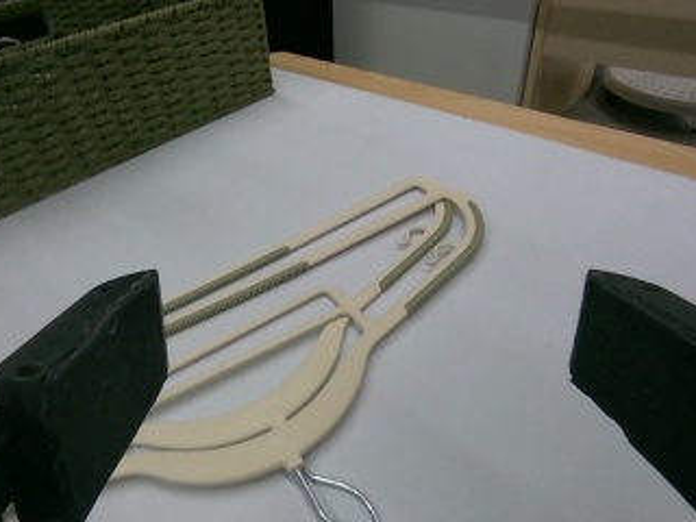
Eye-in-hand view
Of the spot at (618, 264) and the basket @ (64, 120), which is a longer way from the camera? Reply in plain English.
Between the spot at (618, 264) and the basket @ (64, 120), the more distant from the lens is the basket @ (64, 120).

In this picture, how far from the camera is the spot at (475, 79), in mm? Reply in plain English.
Looking through the camera, the spot at (475, 79) is about 1560 mm away.

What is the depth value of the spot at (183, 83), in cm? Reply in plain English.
The camera sees the spot at (183, 83) at a depth of 47.5 cm.

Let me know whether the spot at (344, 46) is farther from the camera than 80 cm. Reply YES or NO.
YES.

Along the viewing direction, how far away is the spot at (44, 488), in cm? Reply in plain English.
From where the picture was taken, the spot at (44, 488) is about 5.9 cm away.

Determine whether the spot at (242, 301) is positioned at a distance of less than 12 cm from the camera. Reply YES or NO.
NO.

